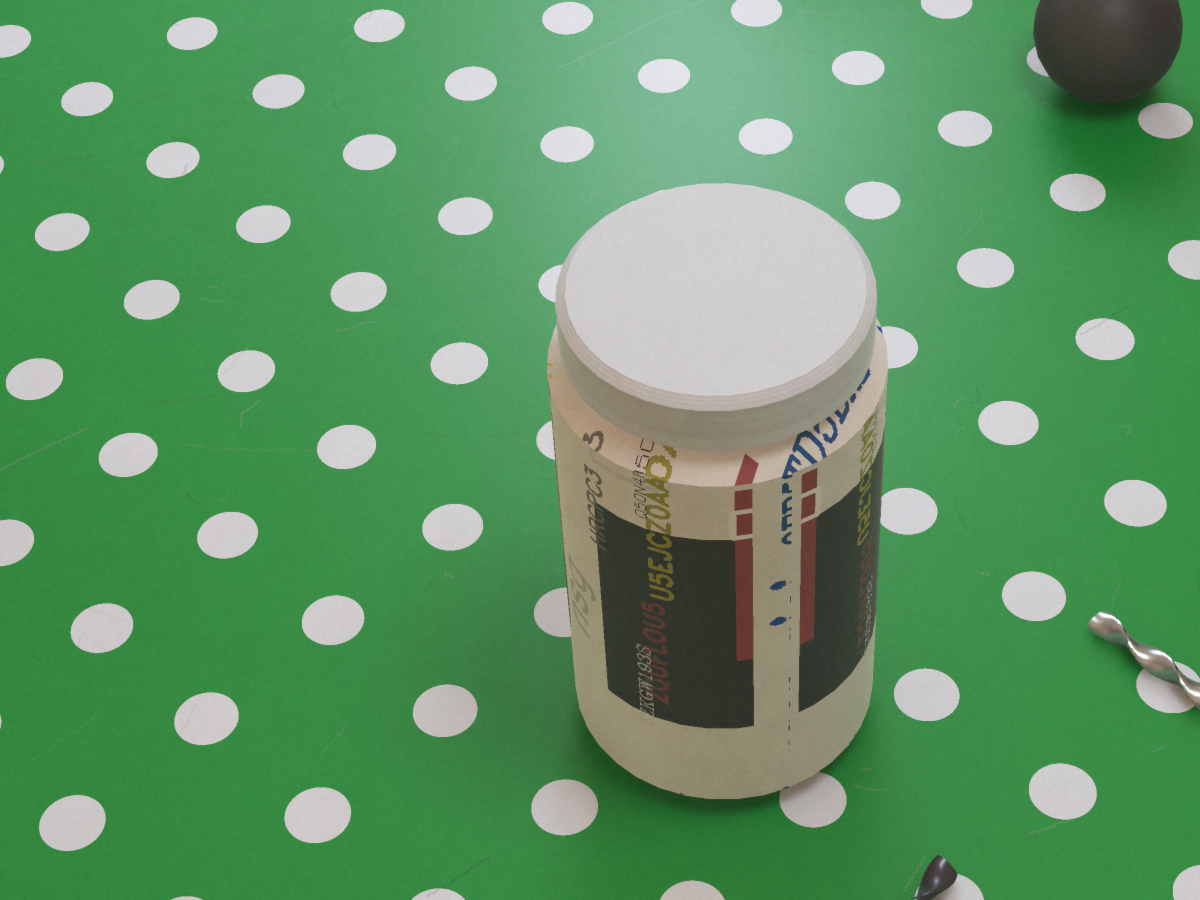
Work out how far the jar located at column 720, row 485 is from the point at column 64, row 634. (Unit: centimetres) Roughly 19.6 centimeters.
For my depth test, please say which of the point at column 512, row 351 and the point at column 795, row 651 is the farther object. The point at column 512, row 351.
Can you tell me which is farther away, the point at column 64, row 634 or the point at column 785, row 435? The point at column 64, row 634.
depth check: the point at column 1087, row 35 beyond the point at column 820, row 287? Yes.
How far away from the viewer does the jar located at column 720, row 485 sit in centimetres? Roughly 49.5 centimeters.
